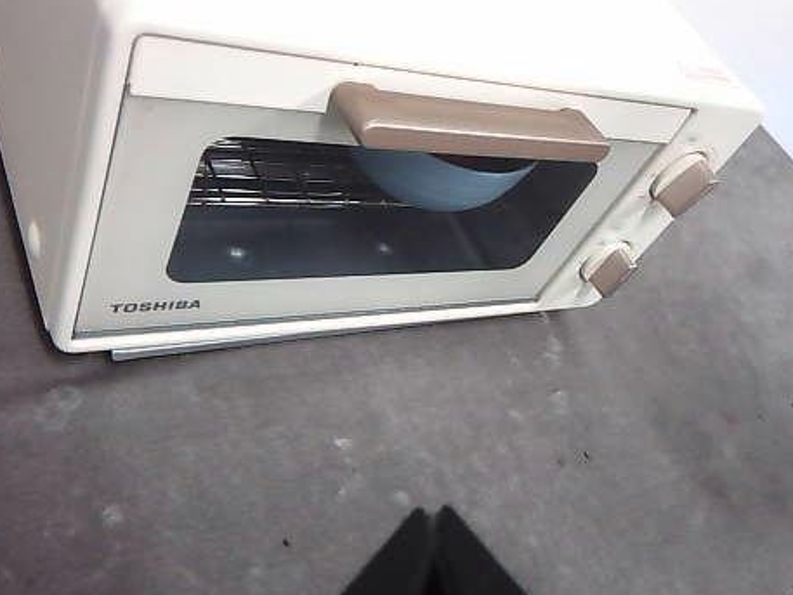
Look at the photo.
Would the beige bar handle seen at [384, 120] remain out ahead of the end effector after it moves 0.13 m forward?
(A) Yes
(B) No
A
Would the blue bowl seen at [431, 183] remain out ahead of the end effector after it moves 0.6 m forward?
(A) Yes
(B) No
B
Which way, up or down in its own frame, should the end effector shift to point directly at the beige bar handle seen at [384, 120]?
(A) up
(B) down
A
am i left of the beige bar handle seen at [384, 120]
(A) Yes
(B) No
B
